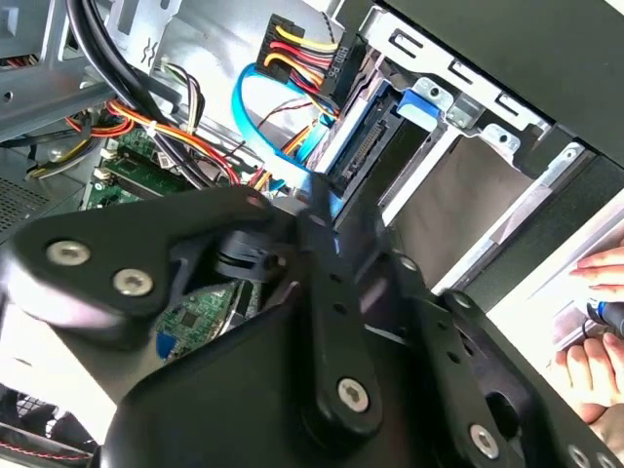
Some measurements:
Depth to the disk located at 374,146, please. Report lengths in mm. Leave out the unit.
171
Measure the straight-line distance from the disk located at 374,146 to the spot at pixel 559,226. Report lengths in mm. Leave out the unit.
84
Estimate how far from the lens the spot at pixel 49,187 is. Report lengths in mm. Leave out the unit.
328
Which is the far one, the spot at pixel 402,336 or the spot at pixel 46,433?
spot at pixel 46,433
